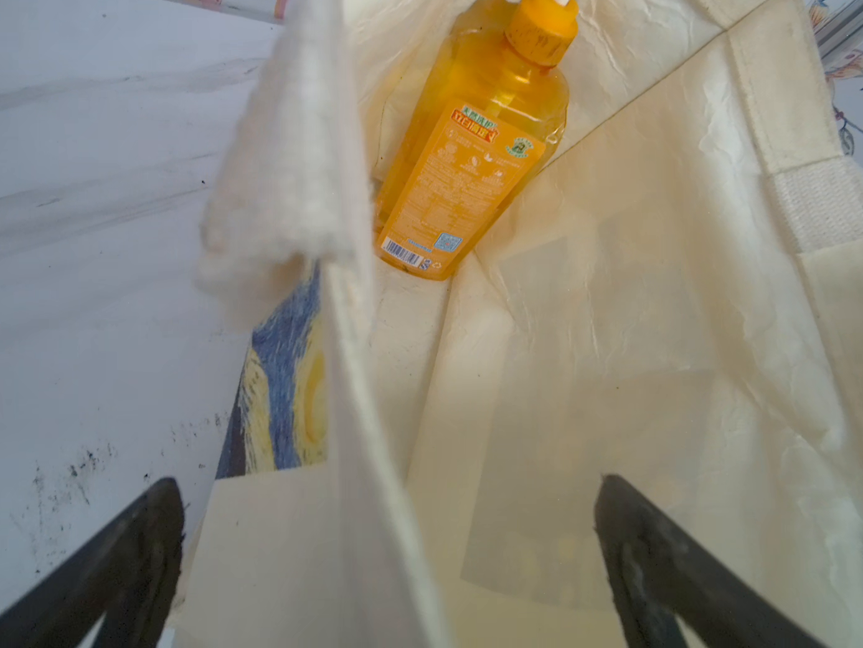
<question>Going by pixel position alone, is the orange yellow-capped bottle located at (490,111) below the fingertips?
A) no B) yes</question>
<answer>A</answer>
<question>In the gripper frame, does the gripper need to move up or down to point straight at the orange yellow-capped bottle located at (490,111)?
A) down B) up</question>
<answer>B</answer>
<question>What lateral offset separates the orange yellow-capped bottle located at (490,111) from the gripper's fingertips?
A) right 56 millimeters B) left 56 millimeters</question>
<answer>A</answer>
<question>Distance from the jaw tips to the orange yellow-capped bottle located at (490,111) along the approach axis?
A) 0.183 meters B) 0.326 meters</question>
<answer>A</answer>
